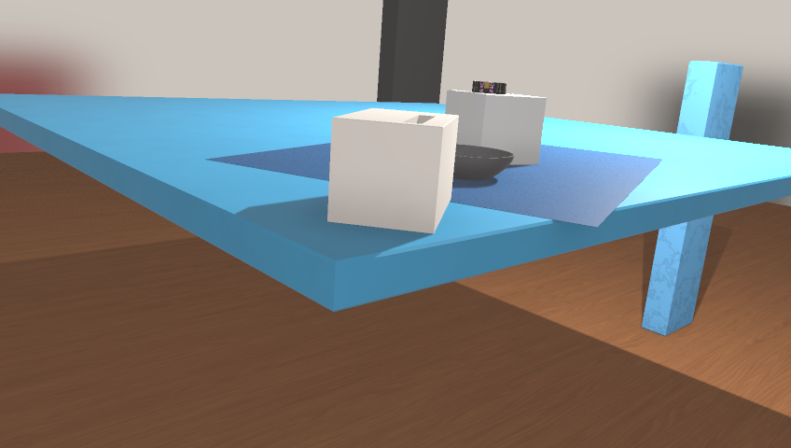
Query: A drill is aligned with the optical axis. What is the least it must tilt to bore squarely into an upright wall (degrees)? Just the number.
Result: 14
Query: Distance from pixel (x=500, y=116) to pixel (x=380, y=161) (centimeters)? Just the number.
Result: 35.0
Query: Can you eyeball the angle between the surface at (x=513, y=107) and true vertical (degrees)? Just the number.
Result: 0
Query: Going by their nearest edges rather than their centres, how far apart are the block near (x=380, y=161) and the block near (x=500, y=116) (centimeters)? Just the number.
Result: 20.9
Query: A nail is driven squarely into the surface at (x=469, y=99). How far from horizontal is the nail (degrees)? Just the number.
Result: 0
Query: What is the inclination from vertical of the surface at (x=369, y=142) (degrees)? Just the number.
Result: 0
